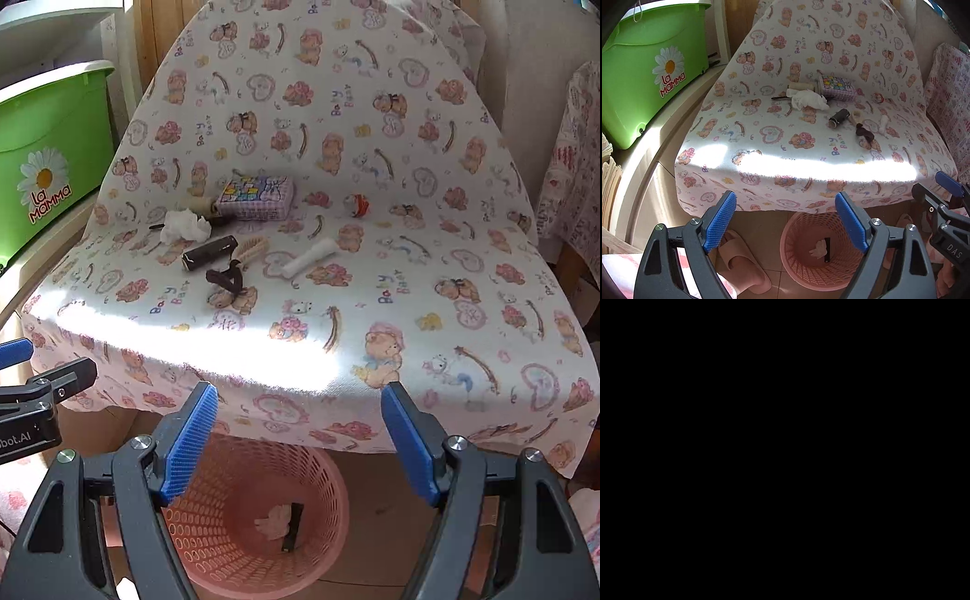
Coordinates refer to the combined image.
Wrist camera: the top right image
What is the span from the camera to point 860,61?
0.766 ft

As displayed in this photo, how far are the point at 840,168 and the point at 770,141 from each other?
9.4 centimetres

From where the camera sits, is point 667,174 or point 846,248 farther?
point 846,248

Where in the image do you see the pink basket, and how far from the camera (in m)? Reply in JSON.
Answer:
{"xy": [817, 251], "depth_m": 0.415}

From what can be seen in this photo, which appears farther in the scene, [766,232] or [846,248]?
[766,232]

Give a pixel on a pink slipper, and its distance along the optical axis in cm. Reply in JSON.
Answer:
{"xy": [738, 249], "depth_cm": 38.0}

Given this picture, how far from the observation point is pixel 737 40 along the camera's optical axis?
0.47 m

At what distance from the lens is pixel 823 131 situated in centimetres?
19.4

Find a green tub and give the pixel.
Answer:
(641,80)

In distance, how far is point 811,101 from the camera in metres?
0.22

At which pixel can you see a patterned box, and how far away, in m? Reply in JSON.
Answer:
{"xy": [837, 86], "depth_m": 0.236}

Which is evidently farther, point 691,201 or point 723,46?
point 723,46

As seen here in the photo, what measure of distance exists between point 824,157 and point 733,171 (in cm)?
10.9

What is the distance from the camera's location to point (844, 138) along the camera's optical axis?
186mm

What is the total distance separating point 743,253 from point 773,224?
164 mm

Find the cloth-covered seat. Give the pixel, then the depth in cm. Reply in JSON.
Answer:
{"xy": [763, 128], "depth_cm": 19.9}

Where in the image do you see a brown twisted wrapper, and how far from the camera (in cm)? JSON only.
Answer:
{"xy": [865, 134], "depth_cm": 17.6}

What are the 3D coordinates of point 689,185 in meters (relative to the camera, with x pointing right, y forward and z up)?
(-0.162, 0.197, -0.054)

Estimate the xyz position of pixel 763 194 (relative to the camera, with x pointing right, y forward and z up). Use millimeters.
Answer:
(-29, 182, -55)

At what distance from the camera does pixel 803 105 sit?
9.02 inches

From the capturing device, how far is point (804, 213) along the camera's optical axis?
0.35 m

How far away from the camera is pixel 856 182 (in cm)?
14.7

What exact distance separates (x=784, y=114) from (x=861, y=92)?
0.21m
